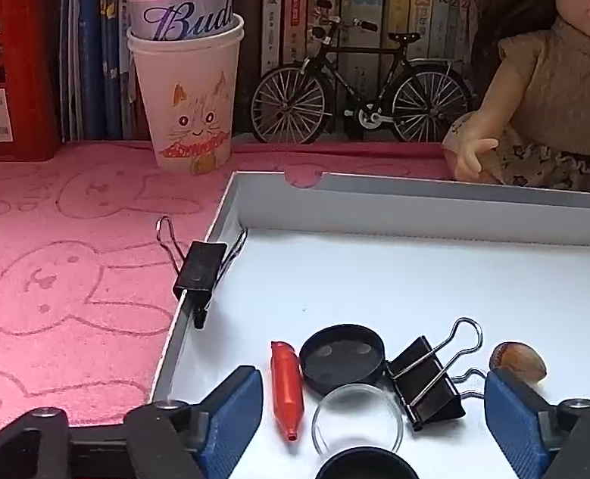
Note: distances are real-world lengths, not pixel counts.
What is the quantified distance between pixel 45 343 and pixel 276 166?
0.694 feet

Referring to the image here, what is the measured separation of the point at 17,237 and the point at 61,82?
0.502ft

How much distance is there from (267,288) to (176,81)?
0.501ft

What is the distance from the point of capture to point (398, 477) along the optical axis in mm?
164

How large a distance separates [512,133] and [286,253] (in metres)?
0.185

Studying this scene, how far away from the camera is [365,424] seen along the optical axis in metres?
0.198

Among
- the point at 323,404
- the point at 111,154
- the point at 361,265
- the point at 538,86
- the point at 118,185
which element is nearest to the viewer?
the point at 323,404

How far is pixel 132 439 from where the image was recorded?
3.51 inches

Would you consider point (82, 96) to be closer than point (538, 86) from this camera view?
No

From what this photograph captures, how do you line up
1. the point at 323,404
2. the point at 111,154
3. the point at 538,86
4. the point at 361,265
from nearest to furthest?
the point at 323,404 < the point at 361,265 < the point at 538,86 < the point at 111,154

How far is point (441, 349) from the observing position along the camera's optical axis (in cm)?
23.3

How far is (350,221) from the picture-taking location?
0.307 metres

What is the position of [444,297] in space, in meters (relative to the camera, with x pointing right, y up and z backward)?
(0.071, -0.028, -0.263)

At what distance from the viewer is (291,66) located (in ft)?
1.367

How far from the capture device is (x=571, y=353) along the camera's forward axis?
22.9cm

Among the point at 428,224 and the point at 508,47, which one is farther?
the point at 508,47

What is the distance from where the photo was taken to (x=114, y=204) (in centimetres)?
34.6

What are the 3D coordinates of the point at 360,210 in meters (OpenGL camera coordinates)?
(0.035, 0.016, -0.305)

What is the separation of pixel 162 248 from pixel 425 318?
14.4 cm

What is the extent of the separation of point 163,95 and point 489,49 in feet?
0.724

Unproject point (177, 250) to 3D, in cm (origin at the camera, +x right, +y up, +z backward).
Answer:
(-6.3, -0.6, -29.9)

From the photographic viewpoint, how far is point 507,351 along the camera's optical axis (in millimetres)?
208

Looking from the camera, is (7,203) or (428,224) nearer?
(428,224)
